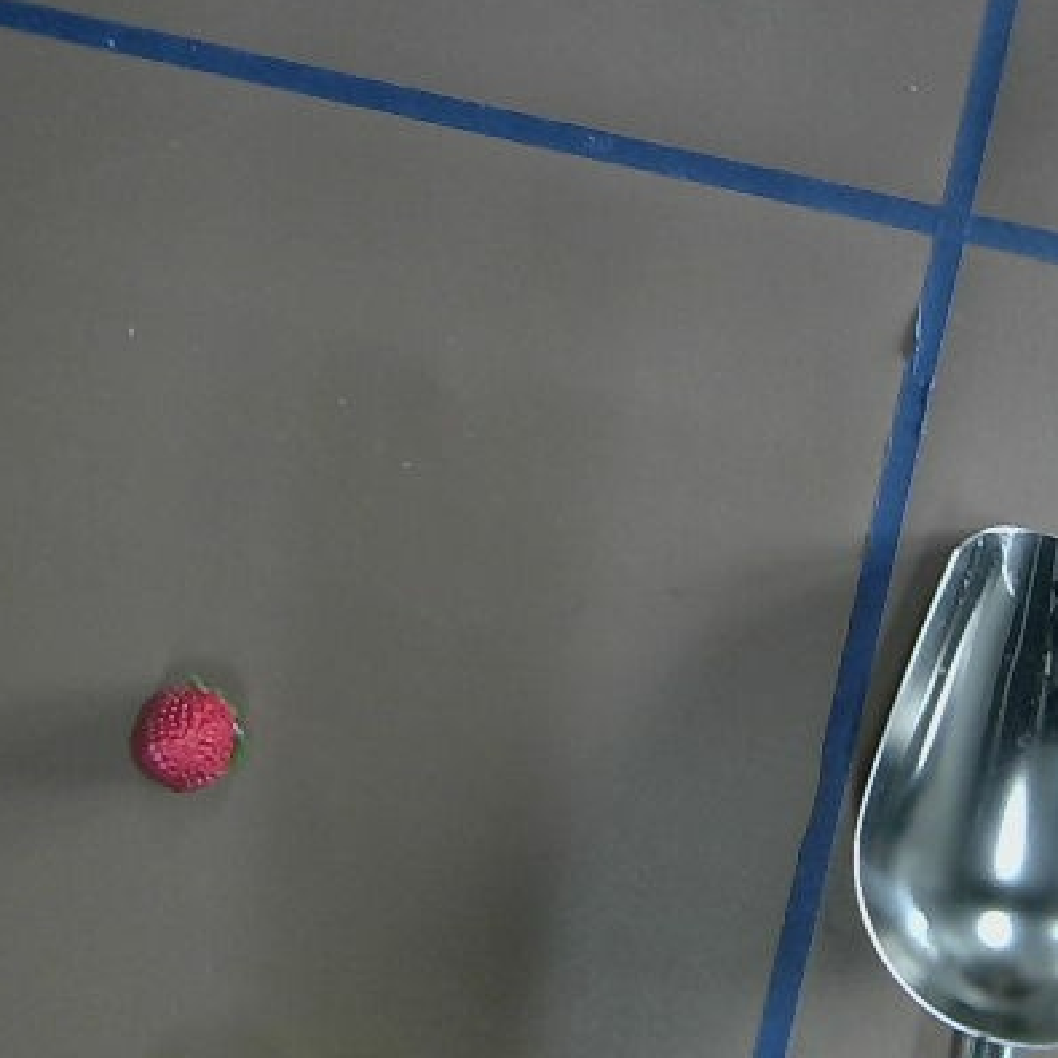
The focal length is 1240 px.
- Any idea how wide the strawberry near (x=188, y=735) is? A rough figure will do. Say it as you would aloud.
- three centimetres
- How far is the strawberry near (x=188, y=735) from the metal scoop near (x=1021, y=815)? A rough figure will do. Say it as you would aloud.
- twenty-five centimetres
